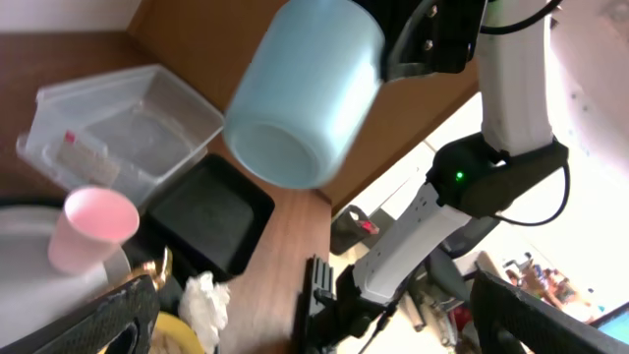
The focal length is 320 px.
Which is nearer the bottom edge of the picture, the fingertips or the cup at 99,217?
The fingertips are closer to the bottom edge than the cup at 99,217.
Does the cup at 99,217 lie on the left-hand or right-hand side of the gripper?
Left, I think.
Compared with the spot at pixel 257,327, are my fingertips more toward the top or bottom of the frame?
The fingertips are closer to the top edge than the spot at pixel 257,327.
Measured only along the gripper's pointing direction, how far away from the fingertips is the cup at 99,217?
Approximately 0.232 metres.
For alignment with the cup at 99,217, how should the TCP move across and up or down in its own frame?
It's 0.246 metres to the left and 0.128 metres down in the gripper's frame.
